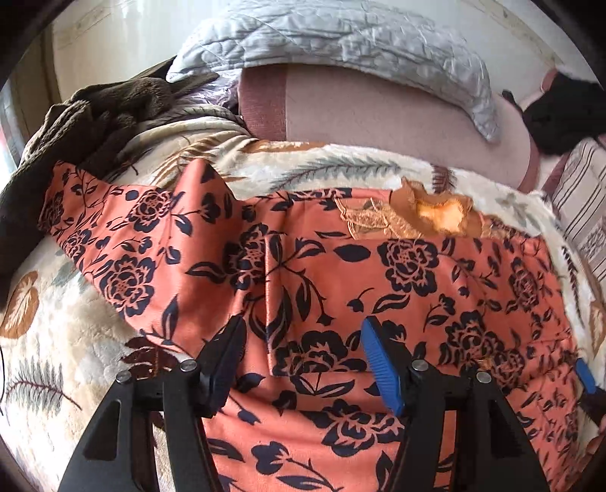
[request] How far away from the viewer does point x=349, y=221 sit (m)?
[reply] 0.242m
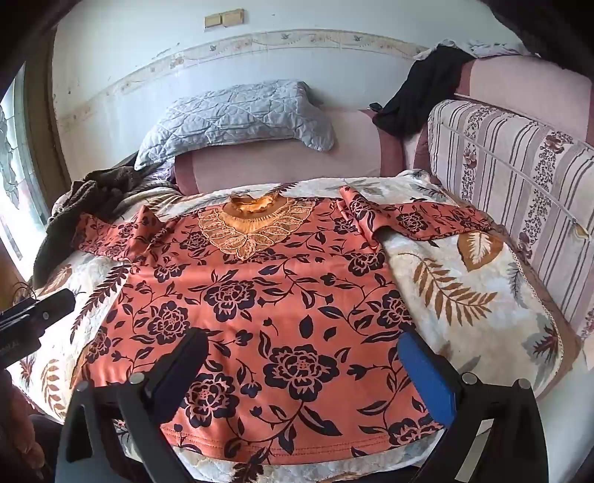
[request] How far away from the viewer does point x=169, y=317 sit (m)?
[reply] 0.287m
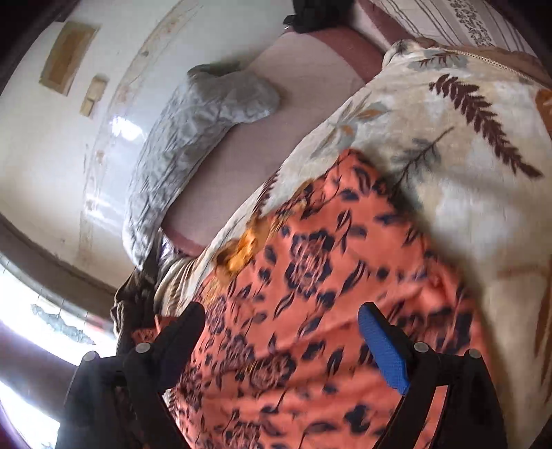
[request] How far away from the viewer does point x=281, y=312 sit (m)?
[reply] 0.221m
